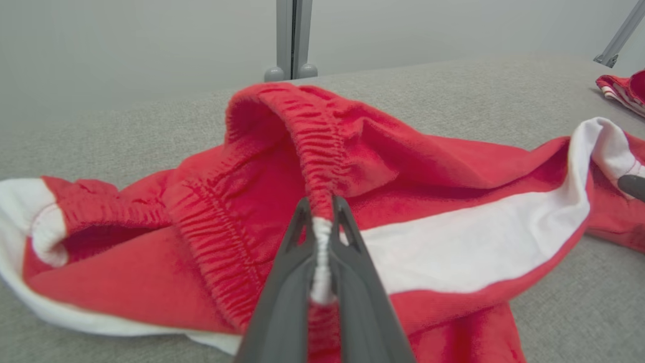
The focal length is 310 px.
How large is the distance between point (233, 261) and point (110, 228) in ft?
0.205

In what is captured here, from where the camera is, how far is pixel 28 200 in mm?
118

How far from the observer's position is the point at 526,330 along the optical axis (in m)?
0.134

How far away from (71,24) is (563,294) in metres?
0.612

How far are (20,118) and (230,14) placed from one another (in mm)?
367

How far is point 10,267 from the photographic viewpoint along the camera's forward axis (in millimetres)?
107

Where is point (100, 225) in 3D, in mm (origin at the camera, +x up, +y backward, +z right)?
(-18, -127, -92)

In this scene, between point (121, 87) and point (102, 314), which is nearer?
point (102, 314)

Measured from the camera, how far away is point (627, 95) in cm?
30.8

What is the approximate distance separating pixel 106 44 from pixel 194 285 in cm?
50.3

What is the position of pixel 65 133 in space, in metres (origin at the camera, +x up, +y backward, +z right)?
(0.036, -0.228, -0.192)

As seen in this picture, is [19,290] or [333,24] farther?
[333,24]

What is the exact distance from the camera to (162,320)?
0.337 feet

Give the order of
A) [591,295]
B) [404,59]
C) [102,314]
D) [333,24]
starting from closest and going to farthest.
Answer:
[102,314]
[591,295]
[333,24]
[404,59]

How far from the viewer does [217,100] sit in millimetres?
270

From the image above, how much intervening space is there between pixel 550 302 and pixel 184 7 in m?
0.556

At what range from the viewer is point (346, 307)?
0.218ft

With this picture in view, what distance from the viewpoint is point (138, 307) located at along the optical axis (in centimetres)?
10.2

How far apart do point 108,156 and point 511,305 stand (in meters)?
0.253

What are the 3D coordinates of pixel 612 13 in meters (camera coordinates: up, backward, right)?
(0.503, -0.848, 0.867)

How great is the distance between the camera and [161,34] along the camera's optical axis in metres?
0.475

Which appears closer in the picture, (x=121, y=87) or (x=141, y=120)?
(x=141, y=120)

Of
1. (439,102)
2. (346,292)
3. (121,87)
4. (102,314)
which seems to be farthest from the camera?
(121,87)
